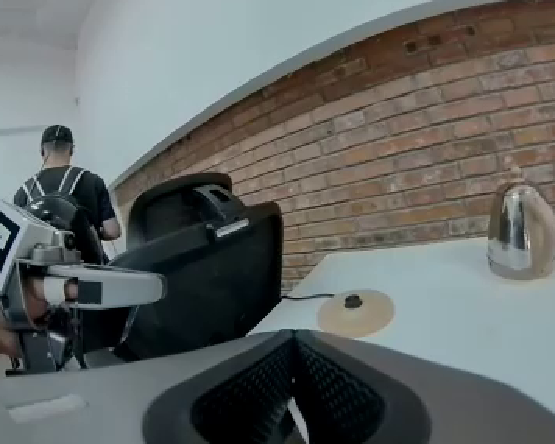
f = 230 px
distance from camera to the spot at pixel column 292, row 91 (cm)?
82
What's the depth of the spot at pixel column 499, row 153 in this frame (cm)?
51
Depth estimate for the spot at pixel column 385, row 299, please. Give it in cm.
45
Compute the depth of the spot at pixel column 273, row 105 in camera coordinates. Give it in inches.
35
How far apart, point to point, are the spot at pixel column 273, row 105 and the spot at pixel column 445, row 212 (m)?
0.74
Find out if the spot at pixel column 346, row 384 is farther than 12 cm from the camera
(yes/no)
no
